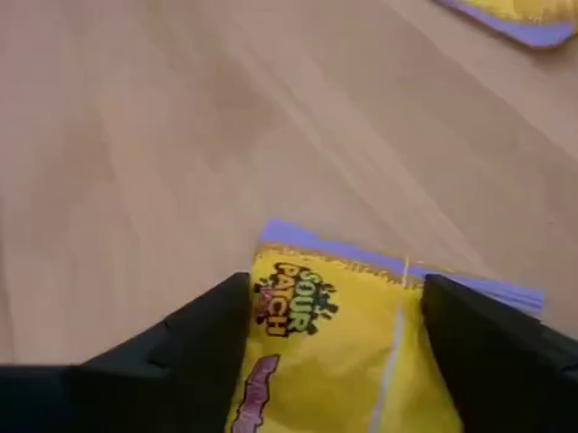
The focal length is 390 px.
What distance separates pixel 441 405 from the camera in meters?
0.098

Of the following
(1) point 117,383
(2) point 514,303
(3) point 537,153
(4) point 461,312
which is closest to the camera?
(1) point 117,383

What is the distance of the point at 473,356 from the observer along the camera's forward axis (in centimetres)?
8.0

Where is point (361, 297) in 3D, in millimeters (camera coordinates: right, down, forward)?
(21, 23, 111)

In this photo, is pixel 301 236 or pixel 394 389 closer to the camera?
pixel 394 389

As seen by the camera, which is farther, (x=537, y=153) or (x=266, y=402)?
(x=537, y=153)

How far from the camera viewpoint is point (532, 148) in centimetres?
12.9

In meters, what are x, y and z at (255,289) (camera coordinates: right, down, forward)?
(-0.009, 0.021, 0.112)

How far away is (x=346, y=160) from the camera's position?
0.451ft

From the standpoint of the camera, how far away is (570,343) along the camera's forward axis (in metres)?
0.066

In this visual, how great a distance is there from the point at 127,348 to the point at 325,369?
0.178ft

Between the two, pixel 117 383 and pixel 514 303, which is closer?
pixel 117 383

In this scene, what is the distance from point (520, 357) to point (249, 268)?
0.266 feet

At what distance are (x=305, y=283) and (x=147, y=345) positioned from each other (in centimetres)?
5.5

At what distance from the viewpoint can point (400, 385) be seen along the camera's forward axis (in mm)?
99

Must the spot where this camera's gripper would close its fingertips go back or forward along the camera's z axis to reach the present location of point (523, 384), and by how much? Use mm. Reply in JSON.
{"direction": "back", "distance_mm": 44}

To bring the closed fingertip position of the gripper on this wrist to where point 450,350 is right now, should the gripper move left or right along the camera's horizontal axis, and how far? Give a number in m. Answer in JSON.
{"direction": "right", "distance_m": 0.023}

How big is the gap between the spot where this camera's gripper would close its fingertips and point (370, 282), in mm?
11

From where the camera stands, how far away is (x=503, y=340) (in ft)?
0.229

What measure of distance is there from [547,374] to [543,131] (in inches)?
3.99

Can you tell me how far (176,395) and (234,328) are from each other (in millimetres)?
29

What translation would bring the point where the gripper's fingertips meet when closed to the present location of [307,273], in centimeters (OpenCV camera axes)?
(-0.9, -0.3, 0.5)

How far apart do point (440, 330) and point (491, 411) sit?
23 millimetres

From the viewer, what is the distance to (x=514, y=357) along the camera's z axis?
6.7 cm

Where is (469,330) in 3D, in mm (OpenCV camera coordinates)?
(38, 24, 81)

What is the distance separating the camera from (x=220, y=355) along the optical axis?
78 millimetres

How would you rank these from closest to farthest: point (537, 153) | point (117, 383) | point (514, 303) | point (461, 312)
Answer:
point (117, 383) < point (461, 312) < point (514, 303) < point (537, 153)
